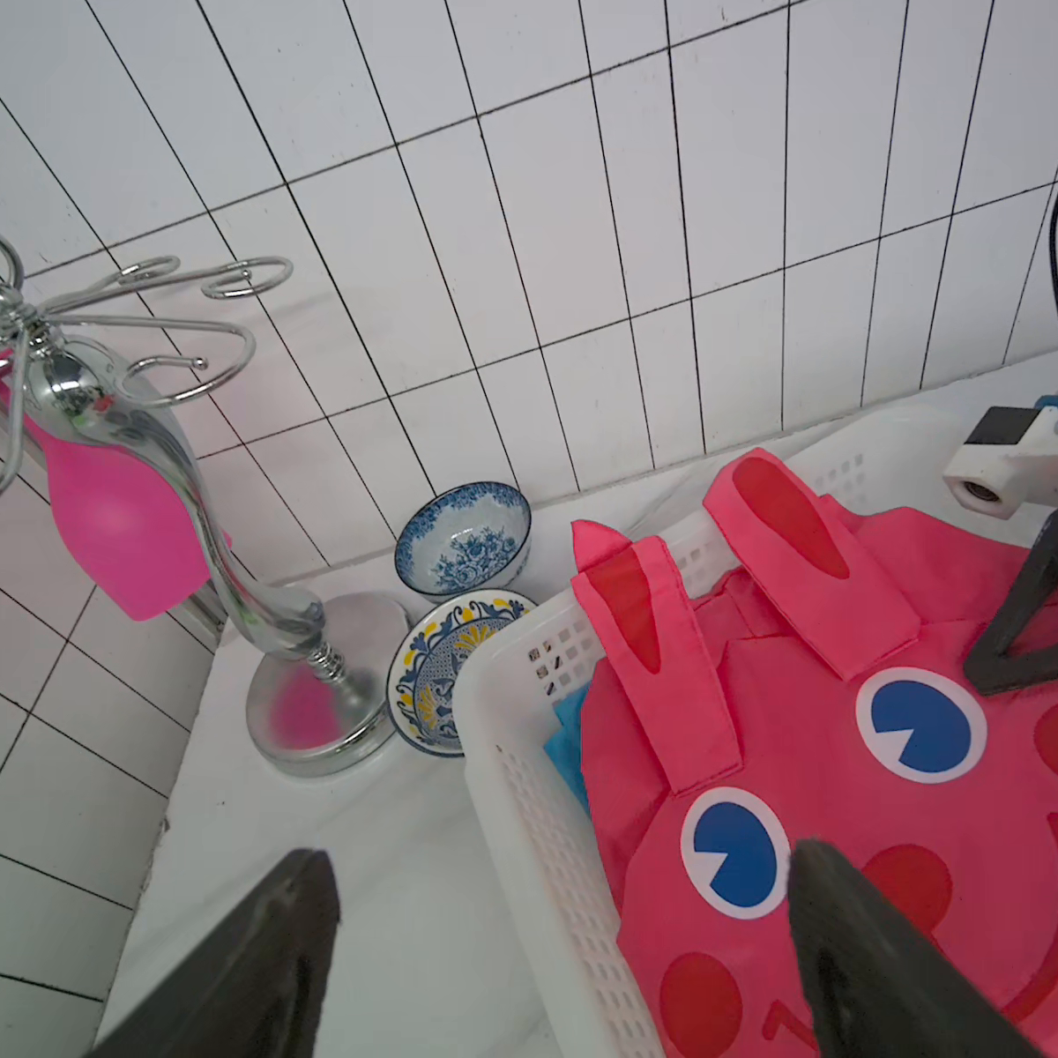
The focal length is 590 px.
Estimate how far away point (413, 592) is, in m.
0.535
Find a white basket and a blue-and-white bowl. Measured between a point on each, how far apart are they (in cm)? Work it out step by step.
White basket: at (875, 465), depth ≈ 40.2 cm
Blue-and-white bowl: at (464, 541), depth ≈ 55.4 cm
Offset across the image ≈ 30.0 cm
Depth offset = 55.4 − 40.2 = 15.2 cm
Total distance = √(offset across the image² + depth offset²) = √(30.0² + 15.2²) = 33.6 cm
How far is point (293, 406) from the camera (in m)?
0.471
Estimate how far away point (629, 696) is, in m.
0.317
